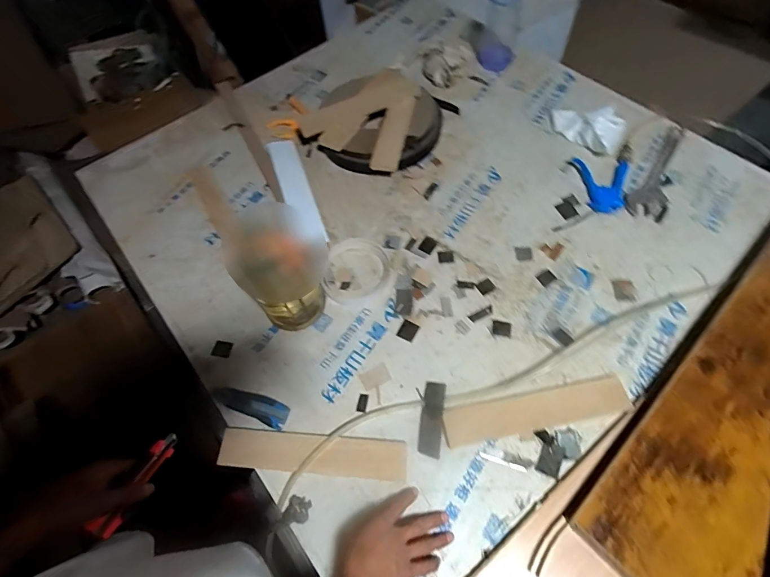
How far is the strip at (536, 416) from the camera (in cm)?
65.1
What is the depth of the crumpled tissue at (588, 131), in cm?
94.9
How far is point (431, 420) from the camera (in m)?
0.650
